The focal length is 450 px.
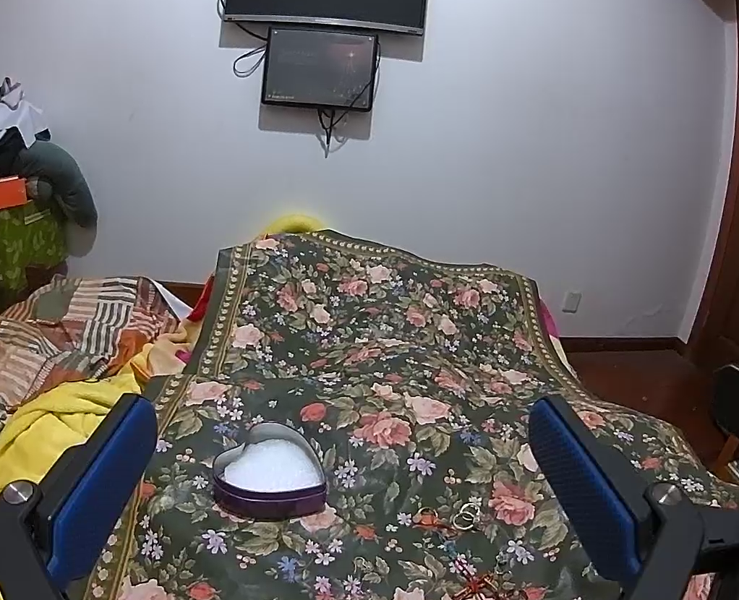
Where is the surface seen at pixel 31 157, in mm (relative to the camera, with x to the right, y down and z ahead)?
(-1179, -484, 1165)

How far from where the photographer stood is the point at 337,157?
5.201ft

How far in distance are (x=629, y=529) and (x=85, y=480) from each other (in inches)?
4.21

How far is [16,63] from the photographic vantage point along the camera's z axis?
4.053 ft

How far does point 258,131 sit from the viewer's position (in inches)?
59.68

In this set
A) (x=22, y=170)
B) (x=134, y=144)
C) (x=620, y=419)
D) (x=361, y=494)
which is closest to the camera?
(x=361, y=494)

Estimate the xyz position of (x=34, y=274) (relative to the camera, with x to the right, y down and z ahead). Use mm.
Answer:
(-977, -59, 1031)

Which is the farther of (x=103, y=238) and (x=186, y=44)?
(x=103, y=238)

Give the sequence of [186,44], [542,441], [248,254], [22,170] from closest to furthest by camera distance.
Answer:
[542,441]
[248,254]
[22,170]
[186,44]

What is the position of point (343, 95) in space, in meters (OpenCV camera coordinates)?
(-0.086, -0.709, 1.428)

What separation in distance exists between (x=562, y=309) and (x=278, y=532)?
6.185 feet

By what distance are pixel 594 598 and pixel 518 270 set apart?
1677 mm

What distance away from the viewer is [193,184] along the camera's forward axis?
5.124ft

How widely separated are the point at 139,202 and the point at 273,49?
78.8 centimetres

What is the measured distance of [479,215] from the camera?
172.2 cm

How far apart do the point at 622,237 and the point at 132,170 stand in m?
2.140

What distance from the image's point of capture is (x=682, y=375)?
6.122 ft

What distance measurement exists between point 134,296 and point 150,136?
77.6 cm

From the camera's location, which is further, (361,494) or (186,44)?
(186,44)

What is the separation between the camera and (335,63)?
1382mm

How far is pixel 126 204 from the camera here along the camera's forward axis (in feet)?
5.090

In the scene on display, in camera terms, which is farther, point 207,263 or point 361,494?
point 207,263

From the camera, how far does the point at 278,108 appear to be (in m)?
1.489
